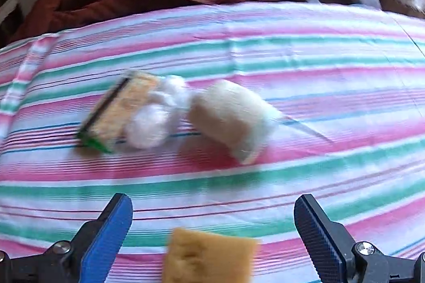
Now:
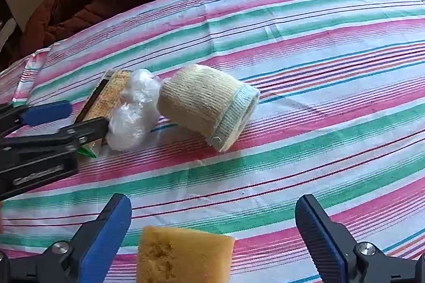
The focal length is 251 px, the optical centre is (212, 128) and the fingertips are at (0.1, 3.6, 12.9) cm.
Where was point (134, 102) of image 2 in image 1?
[165, 106]
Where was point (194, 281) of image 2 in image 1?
[221, 281]
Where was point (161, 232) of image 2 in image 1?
[191, 234]
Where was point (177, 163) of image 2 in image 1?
[198, 170]
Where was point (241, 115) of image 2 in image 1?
[266, 133]
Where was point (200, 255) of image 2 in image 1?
[228, 257]
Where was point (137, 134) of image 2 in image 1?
[159, 137]
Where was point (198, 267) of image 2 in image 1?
[226, 268]
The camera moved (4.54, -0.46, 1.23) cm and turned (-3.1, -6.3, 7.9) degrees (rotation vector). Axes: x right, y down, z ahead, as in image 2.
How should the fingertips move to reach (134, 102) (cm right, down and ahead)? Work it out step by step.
In image 1: (165, 106)
Lens distortion: small
Without the rotation = (165, 106) rotated by (3.1, 6.3, -7.9) degrees = (189, 97)
Parallax in x = 189 - 134 = 55 px
Pixels from centre = 189 - 212 = -23 px
Depth = (focal length * move right - pixels from centre * move ahead) / parallax = (251 * 4.54 - (-23) * 1.23) / 55 = (1139.54 - (-28.29)) / 55 = 1167.83 / 55 = 21.2 cm
Right of the camera ~ -6.8 cm
Down from the camera ~ -2.2 cm
From the fingertips = (right, down, depth) - fingertips = (-6.8, -2.2, 21.2) - (0.1, 3.6, 12.9) = (-6.9, -5.8, 8.3) cm
Between the fingers? no
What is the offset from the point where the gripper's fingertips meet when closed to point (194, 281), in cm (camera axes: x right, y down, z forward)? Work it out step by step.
In image 1: (221, 281)
Lens distortion: too large to triangulate
Depth ~ 12.6 cm
Right of the camera ~ -1.1 cm
Down from the camera ~ 8.9 cm
From the fingertips = (right, down, depth) - fingertips = (-1.1, 8.9, 12.6) - (0.1, 3.6, 12.9) = (-1.2, 5.3, -0.3) cm
Between the fingers? no
